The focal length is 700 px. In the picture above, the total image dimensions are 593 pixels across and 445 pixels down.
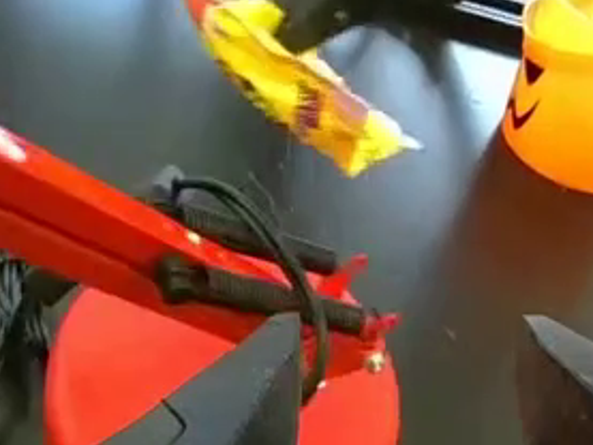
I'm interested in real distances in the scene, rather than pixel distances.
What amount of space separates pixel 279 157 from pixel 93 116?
0.12m

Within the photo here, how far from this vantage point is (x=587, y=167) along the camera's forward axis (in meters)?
0.47

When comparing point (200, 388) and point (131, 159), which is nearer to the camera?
point (200, 388)

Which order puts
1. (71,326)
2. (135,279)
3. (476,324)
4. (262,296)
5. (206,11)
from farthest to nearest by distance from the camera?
(476,324) > (71,326) > (206,11) > (262,296) > (135,279)

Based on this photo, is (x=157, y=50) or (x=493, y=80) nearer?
(x=157, y=50)

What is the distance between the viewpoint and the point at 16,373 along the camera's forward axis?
0.30m

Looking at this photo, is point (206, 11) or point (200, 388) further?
point (206, 11)

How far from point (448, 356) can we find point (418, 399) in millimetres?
35

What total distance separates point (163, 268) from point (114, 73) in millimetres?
353

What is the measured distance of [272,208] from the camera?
410 mm

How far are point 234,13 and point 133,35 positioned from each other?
335 mm

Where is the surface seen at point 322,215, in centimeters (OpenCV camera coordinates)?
(1.6, -0.4, 41.4)

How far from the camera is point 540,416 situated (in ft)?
0.30

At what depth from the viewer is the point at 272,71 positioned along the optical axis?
0.20 meters

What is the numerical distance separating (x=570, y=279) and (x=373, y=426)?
0.654ft

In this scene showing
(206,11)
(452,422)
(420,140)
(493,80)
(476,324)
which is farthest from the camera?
(493,80)

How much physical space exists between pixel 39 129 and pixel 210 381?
14.76 inches

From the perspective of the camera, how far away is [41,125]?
422 mm

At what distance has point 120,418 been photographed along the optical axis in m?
0.26

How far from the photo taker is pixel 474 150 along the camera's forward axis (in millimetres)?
495

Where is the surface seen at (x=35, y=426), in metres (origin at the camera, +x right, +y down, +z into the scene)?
(-0.107, 0.084, 0.287)

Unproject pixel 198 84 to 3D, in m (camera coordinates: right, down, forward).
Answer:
(-0.068, -0.096, 0.485)

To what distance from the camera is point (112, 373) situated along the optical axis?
27.5 cm
